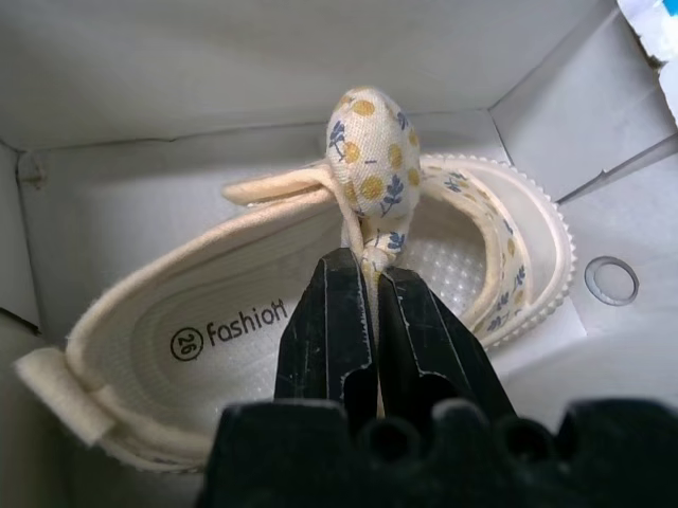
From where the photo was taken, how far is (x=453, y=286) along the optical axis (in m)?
0.146

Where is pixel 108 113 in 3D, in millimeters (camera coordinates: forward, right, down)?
(156, -85, -52)

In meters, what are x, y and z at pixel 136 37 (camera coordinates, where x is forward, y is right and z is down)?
(0.124, -0.059, -0.065)

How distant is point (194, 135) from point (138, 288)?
9.9 centimetres

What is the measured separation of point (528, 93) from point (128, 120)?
0.631 feet

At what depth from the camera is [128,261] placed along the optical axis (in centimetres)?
14.1

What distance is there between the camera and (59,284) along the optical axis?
5.40 inches

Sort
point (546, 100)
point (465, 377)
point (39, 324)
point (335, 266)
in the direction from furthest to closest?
point (546, 100) > point (39, 324) > point (335, 266) > point (465, 377)

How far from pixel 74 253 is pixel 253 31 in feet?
0.318

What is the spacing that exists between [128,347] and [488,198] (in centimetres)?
12.1

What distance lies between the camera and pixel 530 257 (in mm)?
140

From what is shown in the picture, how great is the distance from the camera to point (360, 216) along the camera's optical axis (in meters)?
0.099

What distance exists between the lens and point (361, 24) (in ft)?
0.472

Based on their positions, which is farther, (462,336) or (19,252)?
(19,252)

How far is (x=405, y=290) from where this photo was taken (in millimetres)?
82

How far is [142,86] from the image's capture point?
14.7 centimetres

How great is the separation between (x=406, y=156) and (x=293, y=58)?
79mm

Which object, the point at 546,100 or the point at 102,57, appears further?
the point at 546,100

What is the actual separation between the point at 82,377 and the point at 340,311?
56 millimetres

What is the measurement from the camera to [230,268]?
11.9cm

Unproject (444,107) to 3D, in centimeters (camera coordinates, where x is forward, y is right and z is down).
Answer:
(22.8, 6.0, -8.0)

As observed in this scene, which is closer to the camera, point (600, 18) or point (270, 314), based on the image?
point (270, 314)

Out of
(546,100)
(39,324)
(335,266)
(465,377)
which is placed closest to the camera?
(465,377)
